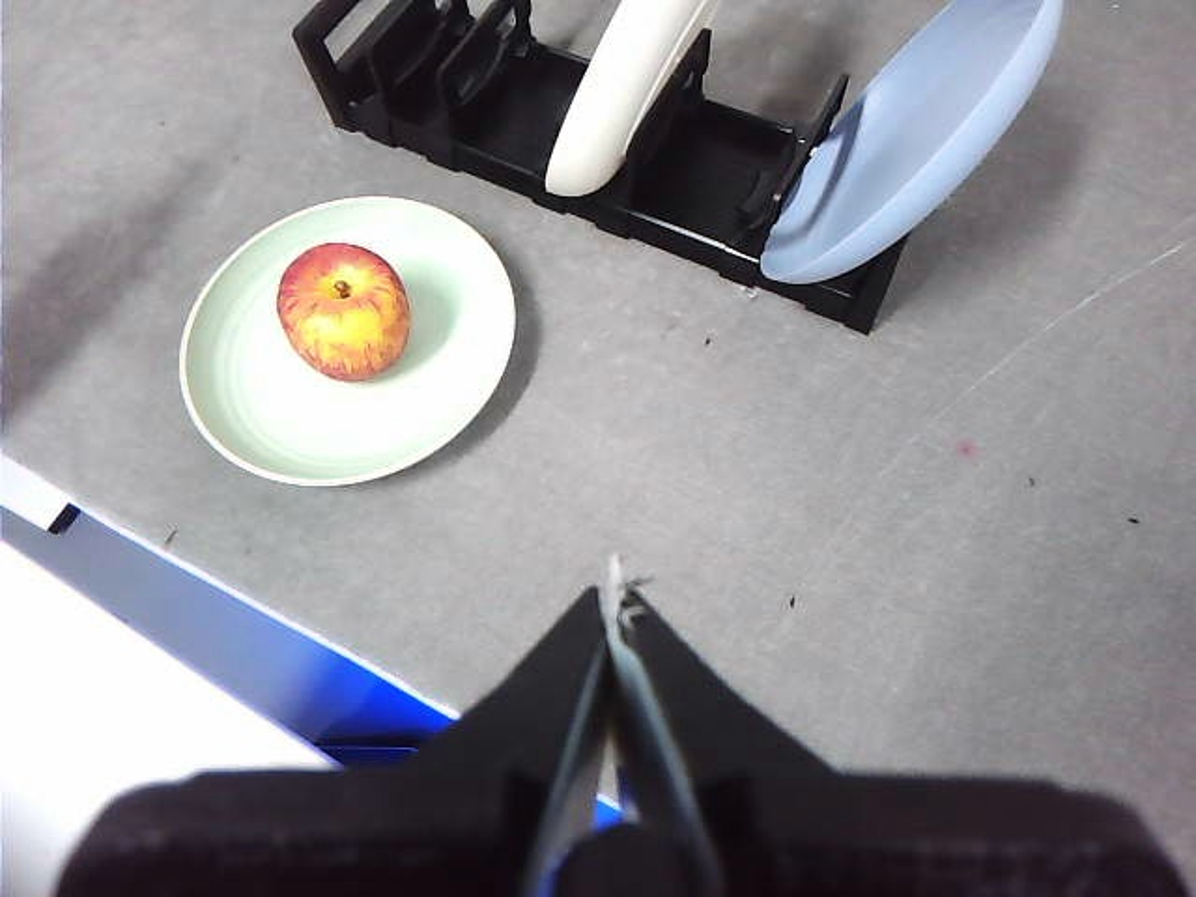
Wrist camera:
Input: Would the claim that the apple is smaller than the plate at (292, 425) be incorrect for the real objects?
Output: No.
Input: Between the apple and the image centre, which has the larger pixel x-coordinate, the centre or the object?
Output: The centre.
